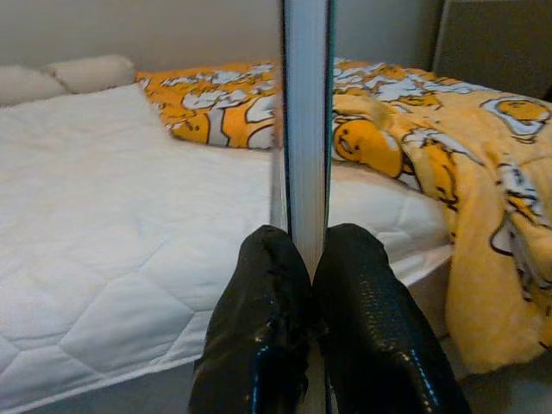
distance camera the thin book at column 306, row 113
3.0 inches
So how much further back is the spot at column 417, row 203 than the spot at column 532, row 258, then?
3.4 inches
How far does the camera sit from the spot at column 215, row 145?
29.8 inches
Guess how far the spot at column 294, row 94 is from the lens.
3.0 inches
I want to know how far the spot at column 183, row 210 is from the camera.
21.6 inches
